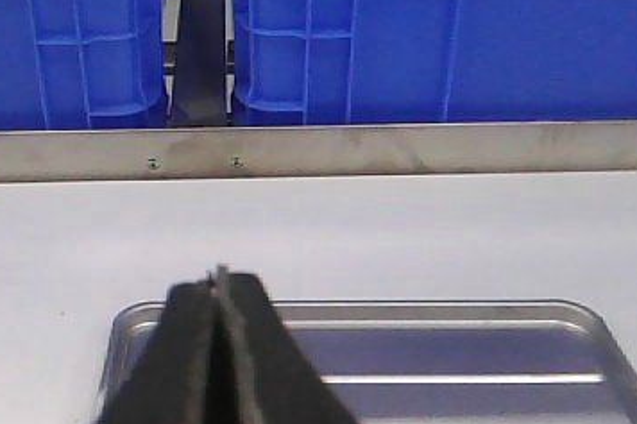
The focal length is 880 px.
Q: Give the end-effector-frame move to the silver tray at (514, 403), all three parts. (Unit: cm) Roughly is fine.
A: 13 centimetres right; 18 centimetres down; 22 centimetres forward
